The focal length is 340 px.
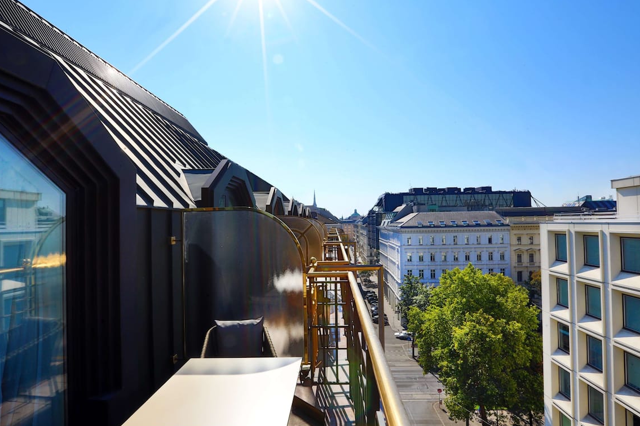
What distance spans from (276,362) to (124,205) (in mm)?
2422

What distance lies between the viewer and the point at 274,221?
569 centimetres

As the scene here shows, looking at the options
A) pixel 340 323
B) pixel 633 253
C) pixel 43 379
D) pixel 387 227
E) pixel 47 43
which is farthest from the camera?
pixel 387 227

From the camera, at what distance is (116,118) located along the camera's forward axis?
7165mm

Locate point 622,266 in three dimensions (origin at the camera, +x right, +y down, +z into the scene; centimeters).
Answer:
(1376, 246, 1594)

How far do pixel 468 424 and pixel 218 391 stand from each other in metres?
27.3

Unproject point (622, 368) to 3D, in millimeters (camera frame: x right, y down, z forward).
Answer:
(13727, 7054, 15842)

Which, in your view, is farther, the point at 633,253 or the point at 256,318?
the point at 633,253

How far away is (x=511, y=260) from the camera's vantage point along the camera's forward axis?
1949 inches

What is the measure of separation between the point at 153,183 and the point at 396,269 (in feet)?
171

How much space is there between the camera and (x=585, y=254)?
720 inches

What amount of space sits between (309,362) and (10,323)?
408cm

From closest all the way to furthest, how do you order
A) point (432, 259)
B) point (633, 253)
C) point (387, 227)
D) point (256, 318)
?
point (256, 318) < point (633, 253) < point (432, 259) < point (387, 227)

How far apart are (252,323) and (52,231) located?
2720 mm

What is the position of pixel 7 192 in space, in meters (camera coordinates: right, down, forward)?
(-2.49, -0.16, 2.71)

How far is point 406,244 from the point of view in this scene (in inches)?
2021

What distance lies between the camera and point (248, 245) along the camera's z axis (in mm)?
5313

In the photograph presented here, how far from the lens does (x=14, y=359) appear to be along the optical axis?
2747 mm

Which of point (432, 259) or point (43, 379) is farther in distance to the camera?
point (432, 259)

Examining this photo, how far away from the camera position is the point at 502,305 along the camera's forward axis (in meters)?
26.8

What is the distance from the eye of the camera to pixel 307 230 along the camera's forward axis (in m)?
10.2

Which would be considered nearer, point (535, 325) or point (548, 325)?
point (548, 325)

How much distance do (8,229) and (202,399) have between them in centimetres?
206
